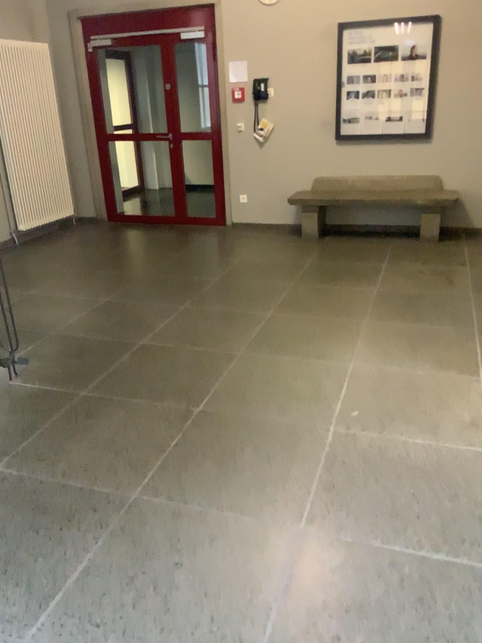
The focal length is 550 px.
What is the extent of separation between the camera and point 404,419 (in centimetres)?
268

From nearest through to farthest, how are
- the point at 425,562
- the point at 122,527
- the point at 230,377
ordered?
1. the point at 425,562
2. the point at 122,527
3. the point at 230,377

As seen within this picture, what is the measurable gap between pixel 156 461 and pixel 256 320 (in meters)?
1.64

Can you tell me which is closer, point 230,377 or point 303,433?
point 303,433

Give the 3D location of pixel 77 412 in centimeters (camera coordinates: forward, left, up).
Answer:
(289, 85, -47)

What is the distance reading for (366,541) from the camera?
198 centimetres

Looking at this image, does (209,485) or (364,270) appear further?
(364,270)

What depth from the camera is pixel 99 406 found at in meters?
2.93

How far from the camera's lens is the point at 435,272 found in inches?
185

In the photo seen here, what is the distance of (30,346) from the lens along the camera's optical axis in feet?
11.9

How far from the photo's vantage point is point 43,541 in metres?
2.06

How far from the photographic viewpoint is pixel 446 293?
423 cm

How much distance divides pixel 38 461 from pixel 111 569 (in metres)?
0.79

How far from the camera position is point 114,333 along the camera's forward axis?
3790mm

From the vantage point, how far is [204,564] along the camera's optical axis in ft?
6.29

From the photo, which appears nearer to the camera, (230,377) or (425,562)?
(425,562)

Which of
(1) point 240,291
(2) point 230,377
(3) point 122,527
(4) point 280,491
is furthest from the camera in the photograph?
(1) point 240,291

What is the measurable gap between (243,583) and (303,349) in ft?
5.89

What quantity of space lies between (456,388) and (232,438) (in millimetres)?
1234

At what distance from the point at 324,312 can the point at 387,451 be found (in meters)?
1.65

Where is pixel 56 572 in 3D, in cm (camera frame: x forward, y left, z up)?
(191, 63, -86)

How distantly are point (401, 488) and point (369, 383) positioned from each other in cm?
87

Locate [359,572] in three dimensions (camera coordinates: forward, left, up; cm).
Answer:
(185, -39, -83)
